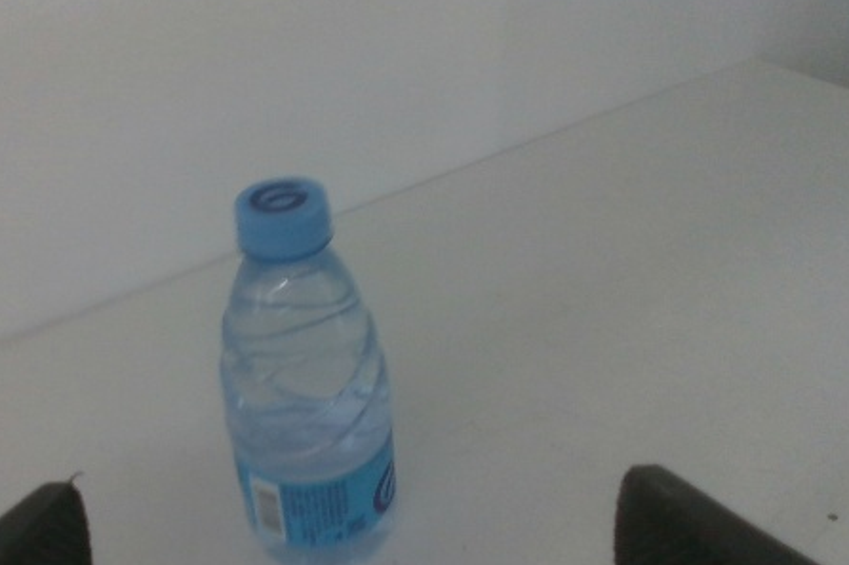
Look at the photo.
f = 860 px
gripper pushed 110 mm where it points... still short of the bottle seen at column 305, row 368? Yes.
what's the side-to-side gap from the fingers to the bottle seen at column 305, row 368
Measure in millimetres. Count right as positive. -11
